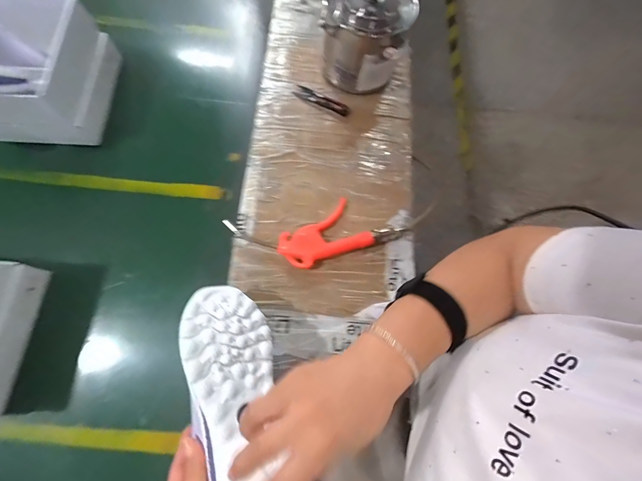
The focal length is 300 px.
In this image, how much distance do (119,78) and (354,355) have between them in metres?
0.62

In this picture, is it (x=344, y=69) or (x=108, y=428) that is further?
(x=344, y=69)

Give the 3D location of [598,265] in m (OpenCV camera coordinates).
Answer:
(0.195, 0.017, 0.210)

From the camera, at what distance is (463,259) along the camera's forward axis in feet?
0.94

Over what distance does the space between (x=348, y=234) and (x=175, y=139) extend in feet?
1.23

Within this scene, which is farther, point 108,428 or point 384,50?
point 384,50

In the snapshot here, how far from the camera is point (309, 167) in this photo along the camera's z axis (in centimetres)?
48.2

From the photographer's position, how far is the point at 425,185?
1.27 meters

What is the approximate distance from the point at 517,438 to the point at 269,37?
0.68 meters

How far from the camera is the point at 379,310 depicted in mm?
420

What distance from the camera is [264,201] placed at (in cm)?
45.9

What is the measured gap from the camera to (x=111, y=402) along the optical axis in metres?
0.40

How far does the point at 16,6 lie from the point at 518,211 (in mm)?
1635

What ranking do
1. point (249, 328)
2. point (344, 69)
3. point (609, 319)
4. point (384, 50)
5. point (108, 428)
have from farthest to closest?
point (344, 69) → point (384, 50) → point (108, 428) → point (249, 328) → point (609, 319)

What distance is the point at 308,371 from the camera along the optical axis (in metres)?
0.24

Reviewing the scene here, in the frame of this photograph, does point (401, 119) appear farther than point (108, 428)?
Yes

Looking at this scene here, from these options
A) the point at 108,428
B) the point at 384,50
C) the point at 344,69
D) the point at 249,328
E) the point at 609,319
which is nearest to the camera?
the point at 609,319

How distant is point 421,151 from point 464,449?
129.6 centimetres

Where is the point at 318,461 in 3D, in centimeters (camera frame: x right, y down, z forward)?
(-0.2, 14.7, 19.8)

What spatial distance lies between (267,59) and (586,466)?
671 mm

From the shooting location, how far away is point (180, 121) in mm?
549

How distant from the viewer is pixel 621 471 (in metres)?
0.14

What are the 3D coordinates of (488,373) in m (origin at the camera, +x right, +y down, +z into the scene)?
(0.128, 0.102, 0.228)
